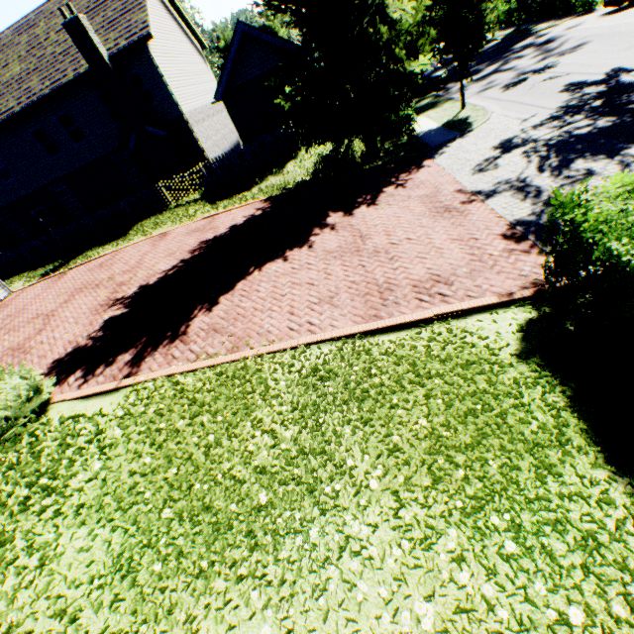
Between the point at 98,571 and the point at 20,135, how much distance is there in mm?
25275

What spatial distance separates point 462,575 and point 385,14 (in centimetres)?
1495

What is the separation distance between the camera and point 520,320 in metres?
5.19

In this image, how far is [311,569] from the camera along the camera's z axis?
3201 millimetres

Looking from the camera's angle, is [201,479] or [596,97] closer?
[201,479]

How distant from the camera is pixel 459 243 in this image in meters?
7.35

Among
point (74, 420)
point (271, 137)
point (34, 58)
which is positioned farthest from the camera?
point (34, 58)

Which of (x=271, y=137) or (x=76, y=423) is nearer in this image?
(x=76, y=423)

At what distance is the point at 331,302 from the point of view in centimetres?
684

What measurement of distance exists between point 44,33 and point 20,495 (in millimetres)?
26375

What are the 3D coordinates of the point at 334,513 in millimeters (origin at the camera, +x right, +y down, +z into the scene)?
(195, 2212, 3566)

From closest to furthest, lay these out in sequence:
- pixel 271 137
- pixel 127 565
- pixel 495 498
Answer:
pixel 495 498 → pixel 127 565 → pixel 271 137

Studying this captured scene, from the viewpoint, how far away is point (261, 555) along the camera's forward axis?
3.43 meters

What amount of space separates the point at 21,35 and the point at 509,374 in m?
30.8

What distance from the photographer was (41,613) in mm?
3502

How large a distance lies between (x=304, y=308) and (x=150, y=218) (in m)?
15.2

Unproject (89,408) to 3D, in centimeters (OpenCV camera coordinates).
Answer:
(-451, 182, 629)

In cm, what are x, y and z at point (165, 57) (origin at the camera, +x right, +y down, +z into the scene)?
(-855, -1466, 1794)

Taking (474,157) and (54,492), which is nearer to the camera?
(54,492)

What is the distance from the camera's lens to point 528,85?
14.8 metres

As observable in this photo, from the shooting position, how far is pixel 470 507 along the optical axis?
3318 mm

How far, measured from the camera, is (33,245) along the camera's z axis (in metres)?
19.8

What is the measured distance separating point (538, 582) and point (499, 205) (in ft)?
26.0
